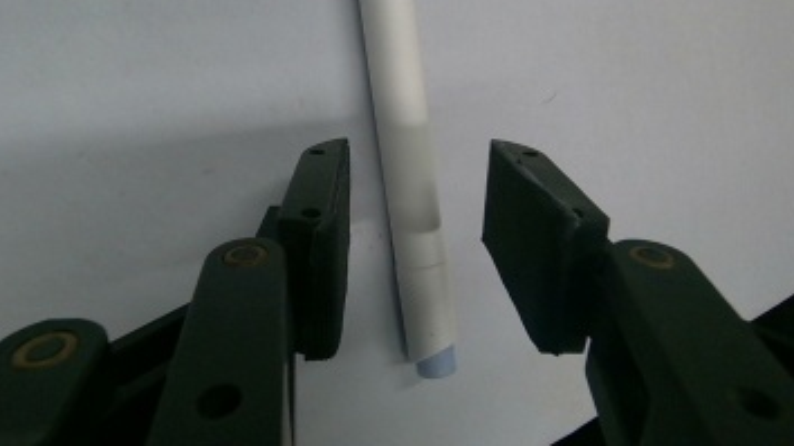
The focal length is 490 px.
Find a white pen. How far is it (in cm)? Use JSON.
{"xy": [404, 133], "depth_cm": 11.8}
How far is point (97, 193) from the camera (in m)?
0.092
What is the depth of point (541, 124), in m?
0.145
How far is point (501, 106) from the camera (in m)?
0.138
